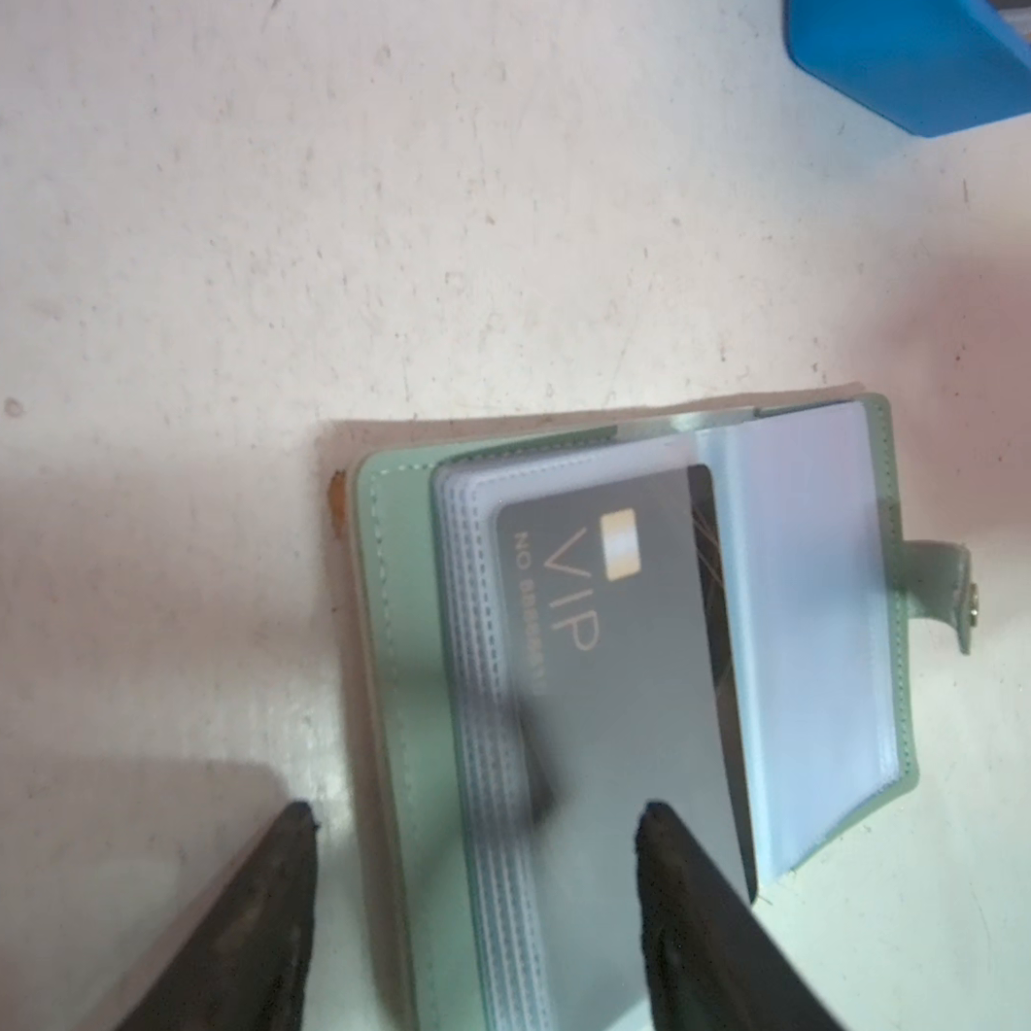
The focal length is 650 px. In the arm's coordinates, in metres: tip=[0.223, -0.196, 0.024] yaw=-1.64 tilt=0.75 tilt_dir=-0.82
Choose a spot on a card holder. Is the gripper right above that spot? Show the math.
Card holder: pixel (382, 609)
Going straight down, the gripper lands at: (448, 835)
Offset right in the image: about -0.010 m
Offset up in the image: about 0.032 m
Image right, in the arm's axes = (cos(yaw), sin(yaw)) = (cos(-1.64), sin(-1.64)) = (-0.069, -0.998)
Image up, in the arm's axes = (-sin(yaw), cos(yaw)) = (0.998, -0.069)
Move = offset right * image right + offset up * image up = -0.010 * (-0.069, -0.998) + 0.032 * (0.998, -0.069) = (0.033, 0.008) m
Goal = tip + move = (0.223, -0.196) + (0.033, 0.008) = (0.256, -0.188) m
Length of the move = sqrt(0.033^2 + 0.008^2) = 0.034 m
Lined up (within 0.02 m)? 0.034 >= 0.02, so no
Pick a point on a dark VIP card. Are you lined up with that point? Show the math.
Dark VIP card: pixel (630, 658)
Going straight down, the gripper lands at: (448, 835)
Offset right in the image: about 0.038 m
Offset up in the image: about 0.021 m
Image right, in the arm's axes = (cos(yaw), sin(yaw)) = (cos(-1.64), sin(-1.64)) = (-0.069, -0.998)
Image up, in the arm's axes = (-sin(yaw), cos(yaw)) = (0.998, -0.069)
Move = offset right * image right + offset up * image up = 0.038 * (-0.069, -0.998) + 0.021 * (0.998, -0.069) = (0.018, -0.039) m
Goal = tip + move = (0.223, -0.196) + (0.018, -0.039) = (0.241, -0.235) m
Length of the move = sqrt(0.018^2 + (-0.039)^2) = 0.043 m
Lined up (within 0.02 m)? 0.043 >= 0.02, so no
